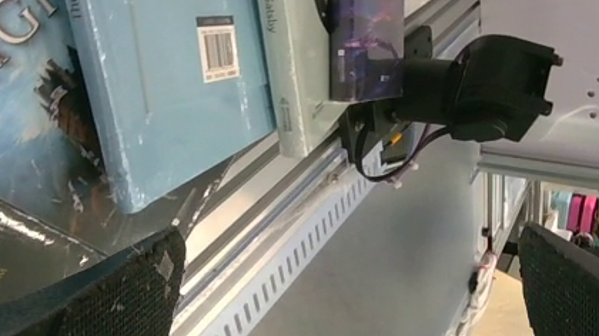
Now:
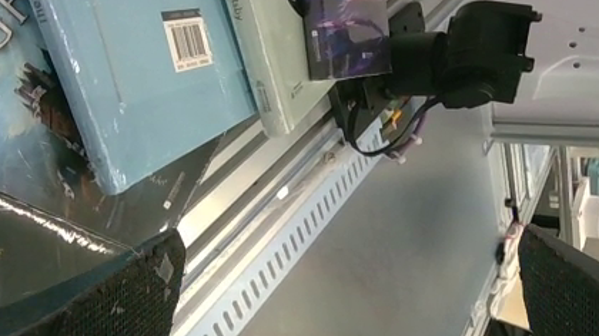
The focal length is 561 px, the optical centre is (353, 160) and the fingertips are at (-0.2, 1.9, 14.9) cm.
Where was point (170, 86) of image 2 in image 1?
[197, 97]
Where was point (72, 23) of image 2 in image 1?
[107, 22]
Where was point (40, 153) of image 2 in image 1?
[53, 160]
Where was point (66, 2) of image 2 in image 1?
out of view
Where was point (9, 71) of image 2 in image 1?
[30, 68]
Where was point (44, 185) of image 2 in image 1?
[53, 196]
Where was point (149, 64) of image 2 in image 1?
[178, 72]
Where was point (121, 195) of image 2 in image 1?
[135, 214]
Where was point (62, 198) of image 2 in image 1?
[70, 211]
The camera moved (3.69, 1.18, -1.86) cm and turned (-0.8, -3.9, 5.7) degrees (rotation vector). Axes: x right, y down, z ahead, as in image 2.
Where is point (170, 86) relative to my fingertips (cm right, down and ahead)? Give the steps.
Same point in image 1: (197, 97)
Lens distortion: small
With the camera's turn undone = (197, 97) rotated by (0.8, 3.9, -5.7) degrees = (231, 104)
Disparity in x = 231 - 170 = 61 px
Pixels from centre = 231 - 353 = -122 px
Depth = (focal length · move right - pixels from centre · move ahead) / disparity = (561 · 3.69 - (-122) · (-1.86)) / 61 = (2070.09 - 226.92) / 61 = 1843.17 / 61 = 30.2 cm
Right of the camera = (x - centre x) · depth / focal length = (170 - 353) · 30.2 / 561 = -9.9 cm
Down from the camera = (y - centre y) · depth / focal length = (86 - 160) · 30.2 / 561 = -4.0 cm
Offset = (right, down, depth) - fingertips = (-9.9, -4.0, 30.2) - (-0.2, 1.9, 14.9) = (-9.7, -5.9, 15.3) cm
If I closed now, would that point be between the fingertips? no
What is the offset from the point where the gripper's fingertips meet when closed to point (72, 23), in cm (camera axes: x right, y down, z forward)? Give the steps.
Same point in image 1: (107, 22)
Lens distortion: small
With the camera's turn undone = (107, 22) rotated by (0.8, 3.9, -5.7) degrees = (138, 40)
Disparity in x = 138 - 72 = 66 px
Pixels from centre = 138 - 353 = -215 px
Depth = (focal length · move right - pixels from centre · move ahead) / disparity = (561 · 3.69 - (-215) · (-1.86)) / 66 = (2070.09 - 399.9) / 66 = 1670.19 / 66 = 25.3 cm
Right of the camera ≈ -12.8 cm
Down from the camera ≈ -6.3 cm
Offset = (right, down, depth) - fingertips = (-12.8, -6.3, 25.3) - (-0.2, 1.9, 14.9) = (-12.6, -8.2, 10.4) cm
If I closed now, would that point be between the fingertips? no
